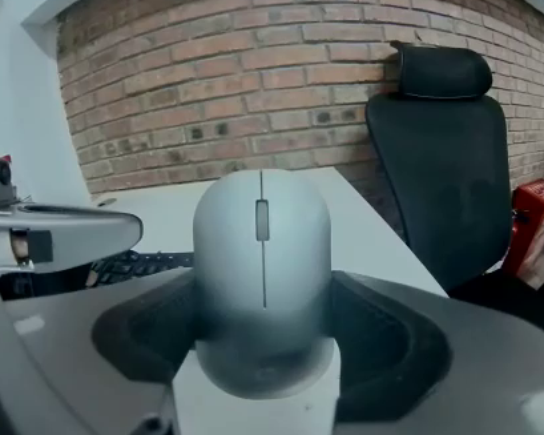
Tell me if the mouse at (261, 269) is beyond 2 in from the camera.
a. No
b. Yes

b

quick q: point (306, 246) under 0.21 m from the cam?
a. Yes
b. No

a

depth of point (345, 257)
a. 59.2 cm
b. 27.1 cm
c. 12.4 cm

b

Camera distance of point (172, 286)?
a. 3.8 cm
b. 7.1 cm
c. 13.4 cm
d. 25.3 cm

b

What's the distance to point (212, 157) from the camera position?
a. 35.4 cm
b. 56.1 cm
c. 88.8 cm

b

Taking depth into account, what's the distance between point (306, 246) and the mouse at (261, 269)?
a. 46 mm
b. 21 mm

b

